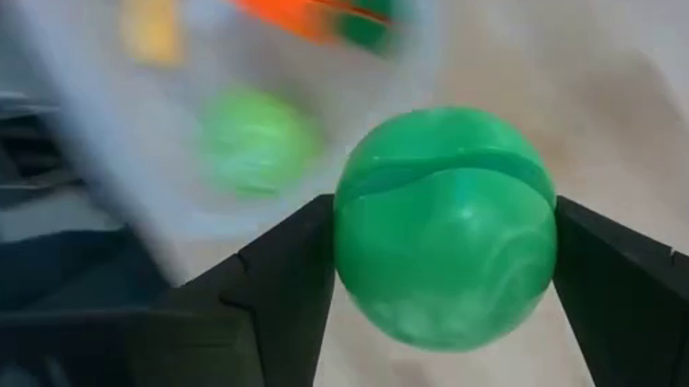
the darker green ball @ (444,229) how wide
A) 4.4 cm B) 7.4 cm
A) 4.4 cm

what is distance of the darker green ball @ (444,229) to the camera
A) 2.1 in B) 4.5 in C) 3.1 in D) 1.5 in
C) 3.1 in

